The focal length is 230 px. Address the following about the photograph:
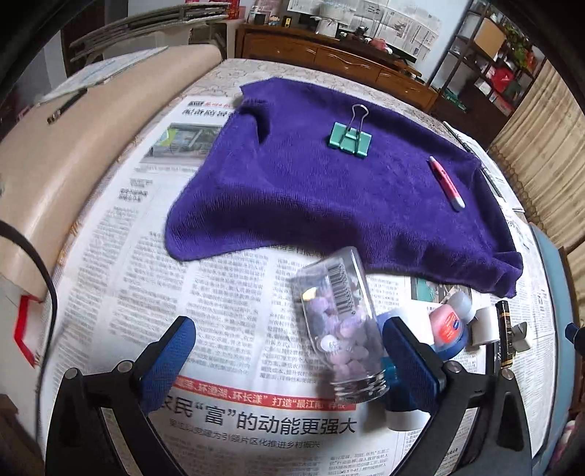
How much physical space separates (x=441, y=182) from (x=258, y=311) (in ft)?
0.855

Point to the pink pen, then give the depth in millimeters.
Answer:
(447,182), 214 millimeters

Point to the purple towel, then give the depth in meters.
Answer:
[329, 190], 0.175 meters

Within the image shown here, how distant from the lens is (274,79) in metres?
0.205

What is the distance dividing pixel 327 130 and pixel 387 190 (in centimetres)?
9.7

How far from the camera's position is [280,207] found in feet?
0.406

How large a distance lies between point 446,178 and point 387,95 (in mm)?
306

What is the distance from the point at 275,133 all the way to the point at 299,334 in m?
0.185

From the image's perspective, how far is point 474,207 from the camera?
22.9 centimetres

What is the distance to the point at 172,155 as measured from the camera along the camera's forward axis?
0.171 meters

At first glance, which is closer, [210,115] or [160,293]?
[160,293]

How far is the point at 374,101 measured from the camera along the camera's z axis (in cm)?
32.5

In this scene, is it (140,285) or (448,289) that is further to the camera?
(448,289)

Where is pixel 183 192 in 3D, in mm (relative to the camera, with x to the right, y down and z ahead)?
(-69, -41, 132)

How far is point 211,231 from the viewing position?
0.134m

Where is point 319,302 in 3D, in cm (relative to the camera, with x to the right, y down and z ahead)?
(1.6, 2.5, 11.9)

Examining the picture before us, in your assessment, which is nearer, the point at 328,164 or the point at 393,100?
the point at 328,164

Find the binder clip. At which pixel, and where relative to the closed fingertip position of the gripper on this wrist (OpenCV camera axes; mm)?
(348, 137), offset (60, -153, 68)

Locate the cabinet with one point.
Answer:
(329,58)

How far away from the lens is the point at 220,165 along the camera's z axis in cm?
12.6

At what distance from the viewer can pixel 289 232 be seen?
5.37 inches

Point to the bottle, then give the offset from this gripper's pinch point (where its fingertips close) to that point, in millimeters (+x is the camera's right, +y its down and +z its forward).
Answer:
[342,322], offset (27, -2, -25)
